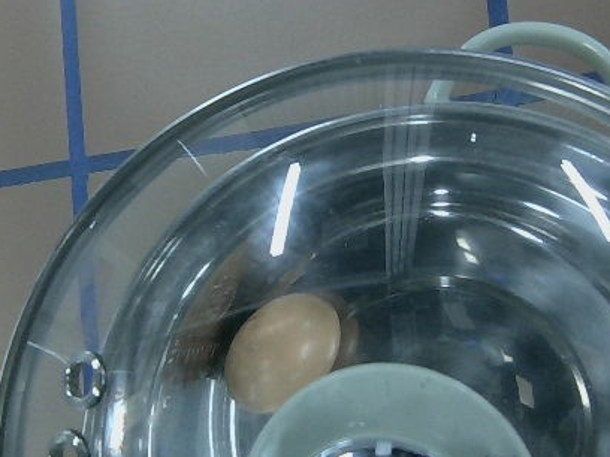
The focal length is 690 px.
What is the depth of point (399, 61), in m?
0.210
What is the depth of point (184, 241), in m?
0.235
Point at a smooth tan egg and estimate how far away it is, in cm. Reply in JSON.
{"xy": [284, 348], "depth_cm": 27.3}
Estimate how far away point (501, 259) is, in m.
0.250
